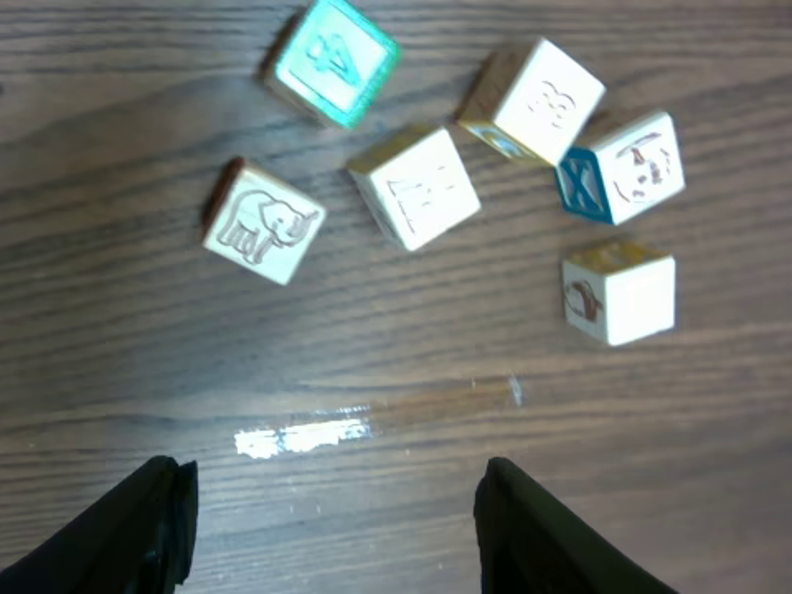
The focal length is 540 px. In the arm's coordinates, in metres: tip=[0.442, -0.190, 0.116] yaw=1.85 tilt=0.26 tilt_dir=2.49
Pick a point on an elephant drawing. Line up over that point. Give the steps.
Elephant drawing: pixel (268, 225)
Where the gripper would land: (251, 292)
Offset right in the picture ≈ 0.004 m
Offset up in the picture ≈ 0.031 m
Picture right, in the arm's axes = (cos(yaw), sin(yaw)) = (cos(1.85), sin(1.85)) = (-0.276, 0.961)
Picture up, in the arm's axes = (-sin(yaw), cos(yaw)) = (-0.961, -0.276)
Move = offset right · picture right + offset up · picture up = 0.004 · (-0.276, 0.961) + 0.031 · (-0.961, -0.276) = (-0.031, -0.005) m
New position = tip + move = (0.442, -0.190) + (-0.031, -0.005) = (0.411, -0.195) m
Length of the move = √((-0.031)² + (-0.005)²) = 0.031 m
Lined up before moving (within 0.02 m)? 0.031 ≥ 0.02, so no
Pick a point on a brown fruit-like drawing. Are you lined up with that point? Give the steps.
Brown fruit-like drawing: pixel (583, 302)
Where the gripper would land: (251, 292)
Offset right in the picture ≈ 0.137 m
Offset up in the picture ≈ -0.007 m
Picture right, in the arm's axes = (cos(yaw), sin(yaw)) = (cos(1.85), sin(1.85)) = (-0.276, 0.961)
Picture up, in the arm's axes = (-sin(yaw), cos(yaw)) = (-0.961, -0.276)
Move = offset right · picture right + offset up · picture up = 0.137 · (-0.276, 0.961) + (-0.007) · (-0.961, -0.276) = (-0.031, 0.134) m
New position = tip + move = (0.442, -0.190) + (-0.031, 0.134) = (0.411, -0.056) m
Length of the move = √((-0.031)² + 0.134²) = 0.138 m
Lined up (within 0.02 m)? 0.138 ≥ 0.02, so no
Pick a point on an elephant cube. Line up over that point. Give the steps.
Elephant cube: pixel (538, 93)
Where the gripper would land: (251, 292)
Offset right in the picture ≈ 0.093 m
Offset up in the picture ≈ 0.073 m
Picture right, in the arm's axes = (cos(yaw), sin(yaw)) = (cos(1.85), sin(1.85)) = (-0.276, 0.961)
Picture up, in the arm's axes = (-sin(yaw), cos(yaw)) = (-0.961, -0.276)
Move = offset right · picture right + offset up · picture up = 0.093 · (-0.276, 0.961) + 0.073 · (-0.961, -0.276) = (-0.096, 0.069) m
New position = tip + move = (0.442, -0.190) + (-0.096, 0.069) = (0.346, -0.121) m
Length of the move = √((-0.096)² + 0.069²) = 0.118 m
Lined up before moving (within 0.02 m)? 0.118 ≥ 0.02, so no
